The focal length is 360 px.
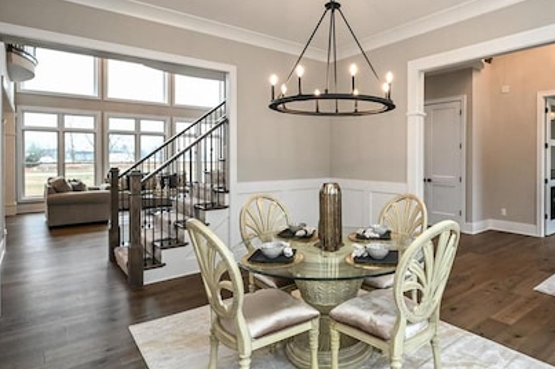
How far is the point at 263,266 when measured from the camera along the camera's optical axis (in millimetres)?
2136

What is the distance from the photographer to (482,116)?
5.84 m

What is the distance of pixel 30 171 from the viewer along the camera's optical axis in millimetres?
10146

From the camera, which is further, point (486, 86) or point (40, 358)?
point (486, 86)

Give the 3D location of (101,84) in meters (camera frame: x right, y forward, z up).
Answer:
(-4.64, 10.74, 2.76)

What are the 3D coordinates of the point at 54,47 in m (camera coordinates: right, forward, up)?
(-2.01, 3.71, 1.29)

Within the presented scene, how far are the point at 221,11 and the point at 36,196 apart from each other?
8.33 metres

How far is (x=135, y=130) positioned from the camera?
11.4m

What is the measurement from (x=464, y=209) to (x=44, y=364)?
5.59 m

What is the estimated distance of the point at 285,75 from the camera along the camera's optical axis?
4.77 m

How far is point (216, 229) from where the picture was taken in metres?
4.46

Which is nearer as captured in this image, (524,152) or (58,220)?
(524,152)

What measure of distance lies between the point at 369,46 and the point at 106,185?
798 centimetres

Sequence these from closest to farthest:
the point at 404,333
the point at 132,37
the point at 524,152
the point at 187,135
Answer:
the point at 404,333
the point at 132,37
the point at 524,152
the point at 187,135

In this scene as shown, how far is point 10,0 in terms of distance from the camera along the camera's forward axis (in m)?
3.36

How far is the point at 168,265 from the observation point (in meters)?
4.26

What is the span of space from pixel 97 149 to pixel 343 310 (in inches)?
405

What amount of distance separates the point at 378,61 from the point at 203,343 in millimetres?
3595

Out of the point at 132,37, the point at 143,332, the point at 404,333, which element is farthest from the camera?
the point at 132,37

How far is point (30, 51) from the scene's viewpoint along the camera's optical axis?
679 centimetres

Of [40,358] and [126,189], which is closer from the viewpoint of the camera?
[40,358]

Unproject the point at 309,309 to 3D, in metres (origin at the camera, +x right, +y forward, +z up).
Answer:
(0.21, 2.16, -0.73)

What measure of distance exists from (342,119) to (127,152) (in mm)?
8097
